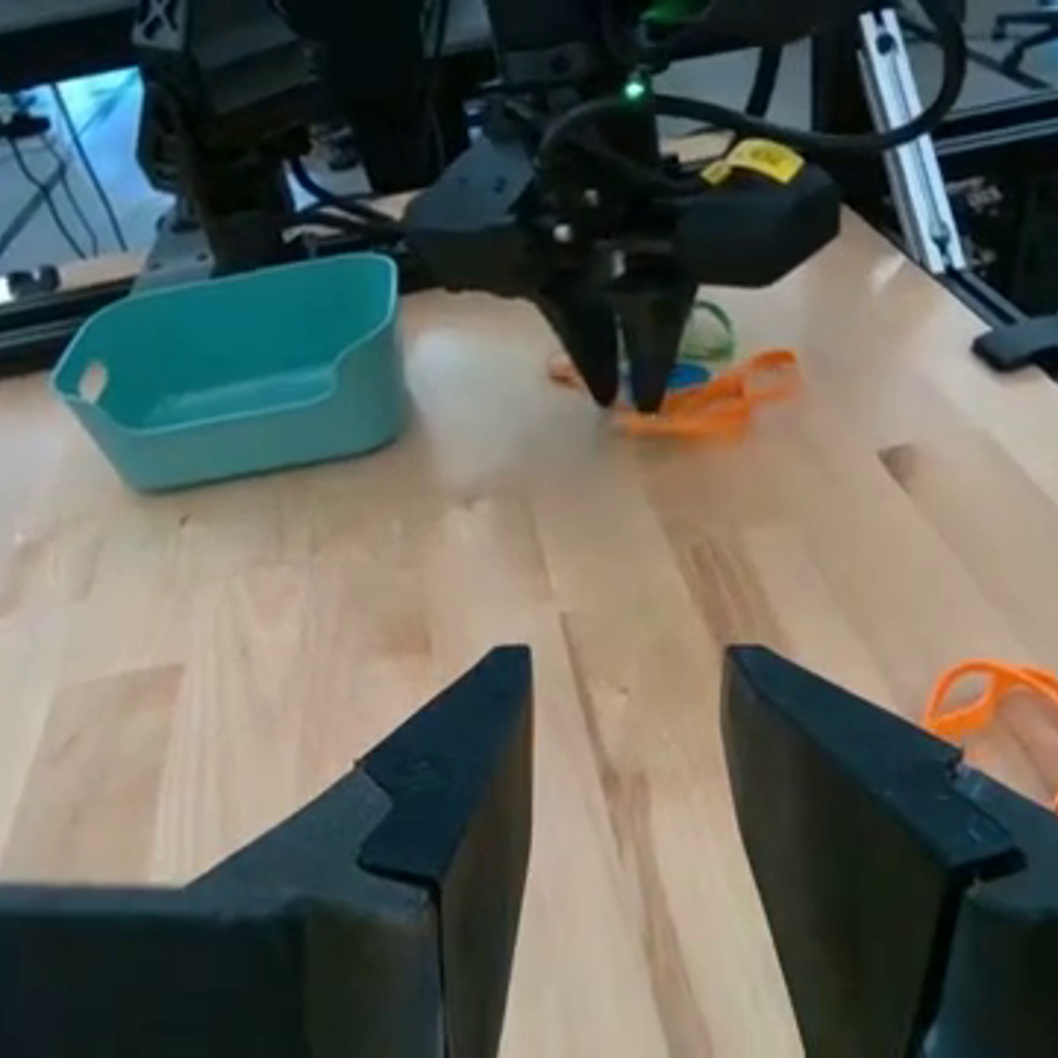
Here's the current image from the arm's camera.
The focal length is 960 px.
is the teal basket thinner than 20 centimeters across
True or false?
True.

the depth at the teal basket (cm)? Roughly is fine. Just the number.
49

